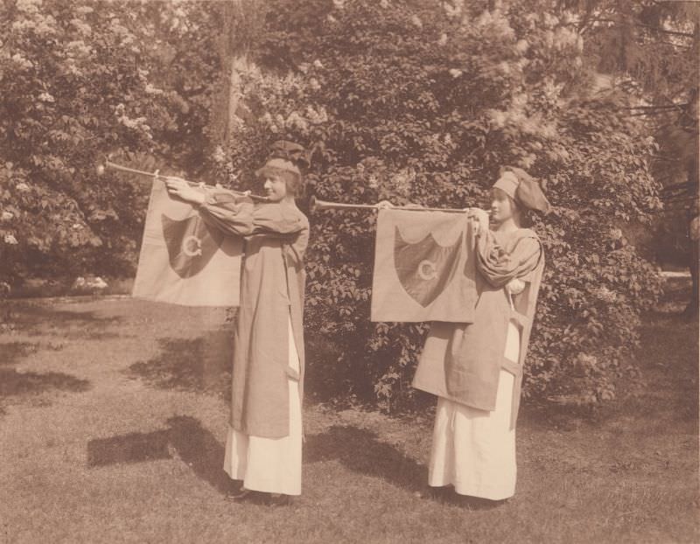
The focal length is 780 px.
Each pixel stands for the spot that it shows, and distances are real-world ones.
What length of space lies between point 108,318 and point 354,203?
10790 mm

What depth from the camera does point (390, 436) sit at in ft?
23.2

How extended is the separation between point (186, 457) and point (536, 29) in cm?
568

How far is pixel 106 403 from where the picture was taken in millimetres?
8406

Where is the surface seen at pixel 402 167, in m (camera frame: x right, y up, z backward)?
(0.49, 0.98, -7.27)

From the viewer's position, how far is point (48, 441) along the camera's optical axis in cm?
668

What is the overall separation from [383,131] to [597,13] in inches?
193

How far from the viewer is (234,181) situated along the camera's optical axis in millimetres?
8398

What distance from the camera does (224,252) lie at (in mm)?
5152

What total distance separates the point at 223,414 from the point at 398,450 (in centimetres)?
217

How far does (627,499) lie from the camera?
5.36m

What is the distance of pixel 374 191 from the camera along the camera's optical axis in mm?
7164

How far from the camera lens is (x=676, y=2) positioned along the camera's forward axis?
366 inches

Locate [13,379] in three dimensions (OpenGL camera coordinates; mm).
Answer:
(-4210, -1341, -9734)

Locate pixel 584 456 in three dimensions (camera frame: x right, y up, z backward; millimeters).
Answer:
(1971, -1553, -6527)

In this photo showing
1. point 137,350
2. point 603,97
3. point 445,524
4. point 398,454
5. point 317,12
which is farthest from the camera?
point 317,12

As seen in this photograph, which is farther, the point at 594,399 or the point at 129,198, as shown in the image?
the point at 129,198

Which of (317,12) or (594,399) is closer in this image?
(594,399)

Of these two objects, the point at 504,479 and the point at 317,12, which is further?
the point at 317,12

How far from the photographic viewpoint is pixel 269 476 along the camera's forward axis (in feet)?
16.1

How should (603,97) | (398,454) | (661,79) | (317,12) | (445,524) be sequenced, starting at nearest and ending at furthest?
(445,524), (398,454), (603,97), (661,79), (317,12)

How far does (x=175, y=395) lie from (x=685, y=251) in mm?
13015

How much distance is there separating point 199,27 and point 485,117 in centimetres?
1288
